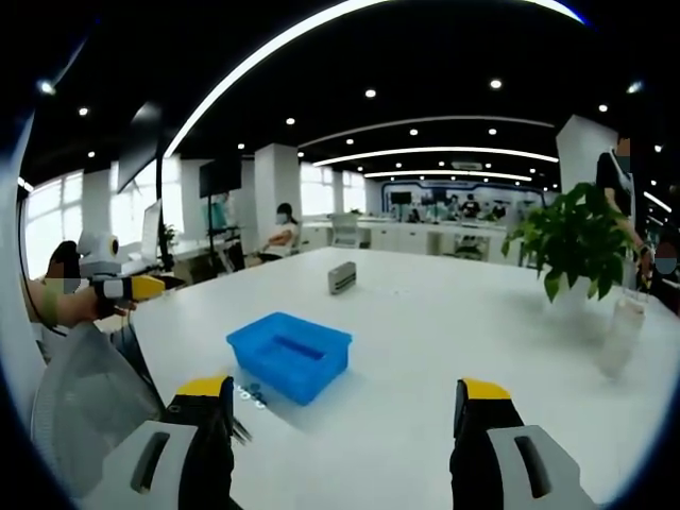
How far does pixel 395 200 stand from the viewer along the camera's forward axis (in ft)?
16.97

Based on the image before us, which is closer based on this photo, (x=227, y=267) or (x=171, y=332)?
(x=171, y=332)

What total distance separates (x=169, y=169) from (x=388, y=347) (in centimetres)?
489.2

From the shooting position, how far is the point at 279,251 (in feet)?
8.23

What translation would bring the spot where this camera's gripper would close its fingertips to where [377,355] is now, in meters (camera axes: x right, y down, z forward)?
(0.054, 0.075, 0.228)

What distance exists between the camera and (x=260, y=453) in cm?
17.1

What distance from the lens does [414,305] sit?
1.750ft

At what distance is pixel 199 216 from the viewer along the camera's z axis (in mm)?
3829

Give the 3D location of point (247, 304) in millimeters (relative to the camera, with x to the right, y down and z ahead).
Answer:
(-262, 85, 573)

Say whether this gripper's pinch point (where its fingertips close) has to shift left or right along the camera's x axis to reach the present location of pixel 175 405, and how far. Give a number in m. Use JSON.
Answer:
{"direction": "left", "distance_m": 0.100}

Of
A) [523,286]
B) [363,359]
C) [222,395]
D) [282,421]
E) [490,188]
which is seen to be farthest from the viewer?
[490,188]

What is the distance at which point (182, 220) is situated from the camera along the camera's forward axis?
352.2 centimetres

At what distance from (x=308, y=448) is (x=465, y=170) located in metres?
5.94

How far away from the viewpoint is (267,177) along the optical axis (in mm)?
3926

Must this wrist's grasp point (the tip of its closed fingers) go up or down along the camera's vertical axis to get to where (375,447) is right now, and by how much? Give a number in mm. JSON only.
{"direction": "down", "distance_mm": 123}

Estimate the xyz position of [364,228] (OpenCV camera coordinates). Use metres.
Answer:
(0.319, -0.637, 3.170)

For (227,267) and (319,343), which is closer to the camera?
(319,343)

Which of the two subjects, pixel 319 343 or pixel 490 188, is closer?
pixel 319 343

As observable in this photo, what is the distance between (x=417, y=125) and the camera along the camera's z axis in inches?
132.52

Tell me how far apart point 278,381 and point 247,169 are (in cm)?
525.7

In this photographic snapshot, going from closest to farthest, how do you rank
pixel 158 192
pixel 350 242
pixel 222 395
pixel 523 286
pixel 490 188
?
pixel 222 395
pixel 523 286
pixel 158 192
pixel 350 242
pixel 490 188

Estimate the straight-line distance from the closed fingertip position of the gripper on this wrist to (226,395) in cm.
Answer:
8.3

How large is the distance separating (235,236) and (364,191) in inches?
166.41

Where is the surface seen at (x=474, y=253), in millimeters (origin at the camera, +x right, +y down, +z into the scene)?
(2491, -378, 3721)

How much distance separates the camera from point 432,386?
0.880ft

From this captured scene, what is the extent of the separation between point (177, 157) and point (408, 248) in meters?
4.59

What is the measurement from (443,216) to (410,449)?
221.70 inches
